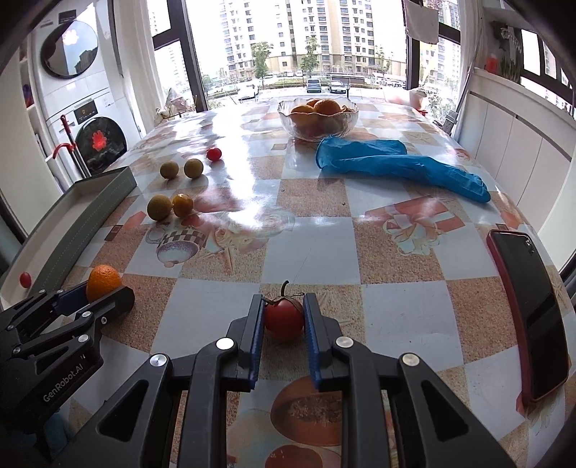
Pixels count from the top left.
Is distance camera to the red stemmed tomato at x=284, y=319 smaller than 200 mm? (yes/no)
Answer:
Yes.
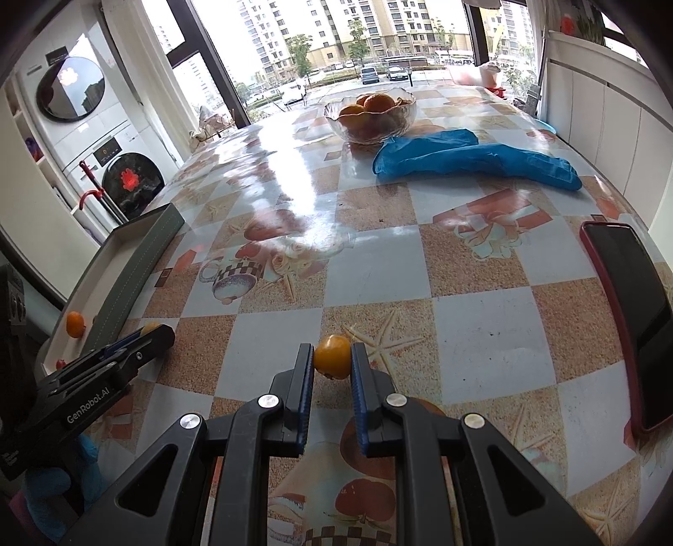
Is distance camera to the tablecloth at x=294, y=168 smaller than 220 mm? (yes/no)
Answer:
No.
